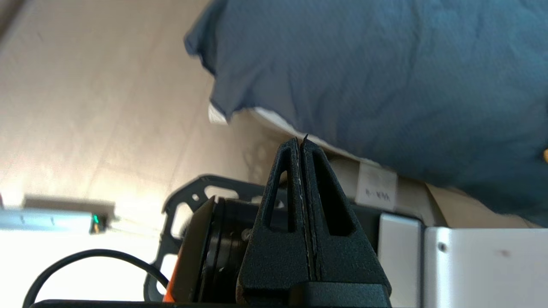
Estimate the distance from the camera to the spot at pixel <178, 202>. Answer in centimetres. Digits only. 30.5
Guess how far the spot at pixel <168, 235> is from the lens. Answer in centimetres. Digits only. 30.4
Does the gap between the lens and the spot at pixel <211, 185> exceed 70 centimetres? No
